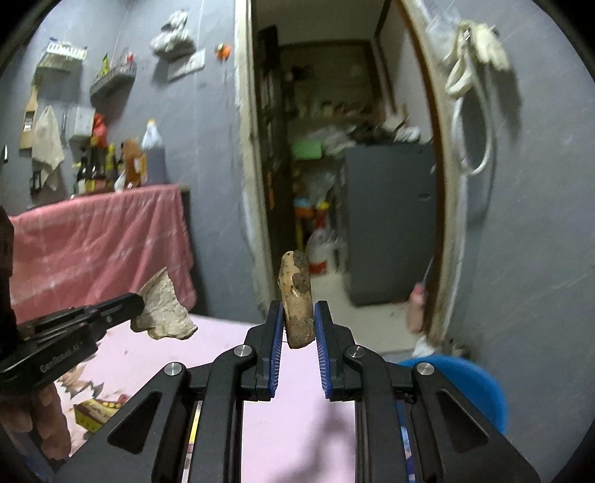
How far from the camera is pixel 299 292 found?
12.5cm

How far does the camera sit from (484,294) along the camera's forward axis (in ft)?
2.02

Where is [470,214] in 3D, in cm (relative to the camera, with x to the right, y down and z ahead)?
(62.0, -11.8, 63.1)

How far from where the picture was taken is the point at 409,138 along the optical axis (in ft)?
3.72

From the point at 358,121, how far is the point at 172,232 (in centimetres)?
176.6

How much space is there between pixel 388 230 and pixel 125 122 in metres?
1.35

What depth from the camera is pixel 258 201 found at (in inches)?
29.59

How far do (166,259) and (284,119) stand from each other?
4.369 ft

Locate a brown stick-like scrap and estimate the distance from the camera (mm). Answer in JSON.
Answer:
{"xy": [296, 297], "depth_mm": 123}

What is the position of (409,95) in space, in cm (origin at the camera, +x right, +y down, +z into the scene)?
(76.1, -101.0, 112.7)

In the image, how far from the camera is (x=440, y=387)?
0.163 ft

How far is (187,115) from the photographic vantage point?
0.66 metres

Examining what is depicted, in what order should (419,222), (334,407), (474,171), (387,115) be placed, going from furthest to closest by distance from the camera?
(387,115)
(419,222)
(474,171)
(334,407)

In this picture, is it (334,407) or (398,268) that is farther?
(398,268)

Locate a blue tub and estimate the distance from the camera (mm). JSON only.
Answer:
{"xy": [465, 383], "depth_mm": 286}

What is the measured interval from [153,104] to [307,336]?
100.9 cm

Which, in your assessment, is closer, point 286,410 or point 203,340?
point 286,410

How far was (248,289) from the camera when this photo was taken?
82.5 cm

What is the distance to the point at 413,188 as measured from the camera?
99.9 cm
